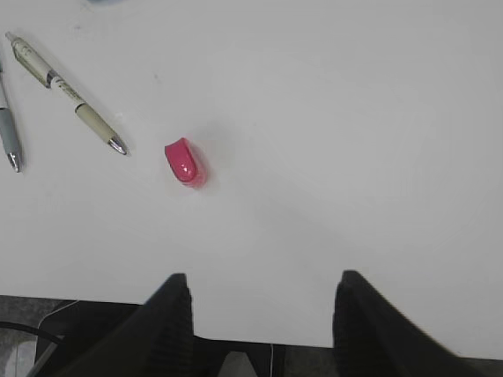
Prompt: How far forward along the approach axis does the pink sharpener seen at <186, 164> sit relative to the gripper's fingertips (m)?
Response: 0.211

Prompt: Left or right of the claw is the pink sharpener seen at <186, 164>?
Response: left

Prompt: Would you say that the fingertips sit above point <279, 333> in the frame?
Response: yes

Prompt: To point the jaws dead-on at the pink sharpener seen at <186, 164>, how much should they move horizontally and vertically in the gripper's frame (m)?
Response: 0.053 to the left and 0.042 down

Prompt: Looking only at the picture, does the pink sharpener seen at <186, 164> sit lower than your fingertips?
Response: no

